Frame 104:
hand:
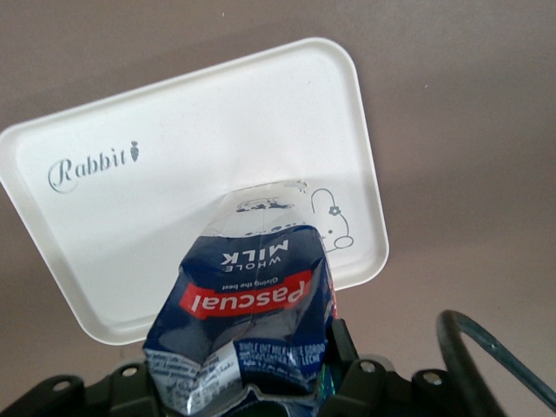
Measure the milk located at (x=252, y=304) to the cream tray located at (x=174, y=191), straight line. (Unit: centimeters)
18.5 centimetres.
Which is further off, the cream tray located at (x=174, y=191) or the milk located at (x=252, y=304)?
The cream tray.
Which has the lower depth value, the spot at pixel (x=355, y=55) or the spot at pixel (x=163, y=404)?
The spot at pixel (x=163, y=404).
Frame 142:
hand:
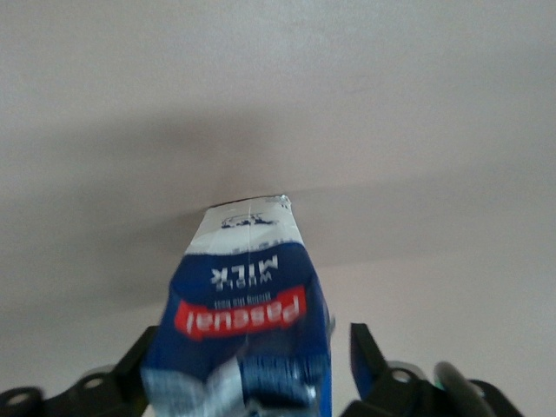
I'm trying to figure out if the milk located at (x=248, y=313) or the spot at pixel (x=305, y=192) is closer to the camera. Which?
The milk located at (x=248, y=313).
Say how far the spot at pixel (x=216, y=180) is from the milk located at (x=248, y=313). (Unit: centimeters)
15.5 centimetres.
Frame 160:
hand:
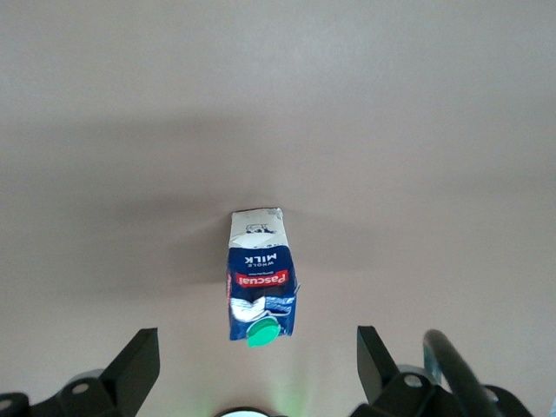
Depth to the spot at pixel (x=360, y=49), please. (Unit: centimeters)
43.3 centimetres.
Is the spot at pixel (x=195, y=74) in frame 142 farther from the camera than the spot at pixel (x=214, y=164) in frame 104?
Nope.
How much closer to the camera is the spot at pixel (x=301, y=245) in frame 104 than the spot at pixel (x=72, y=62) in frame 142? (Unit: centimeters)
6.4 centimetres.
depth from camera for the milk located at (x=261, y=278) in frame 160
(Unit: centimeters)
32.0 centimetres.
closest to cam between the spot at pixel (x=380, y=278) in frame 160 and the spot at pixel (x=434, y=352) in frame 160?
The spot at pixel (x=434, y=352) in frame 160.
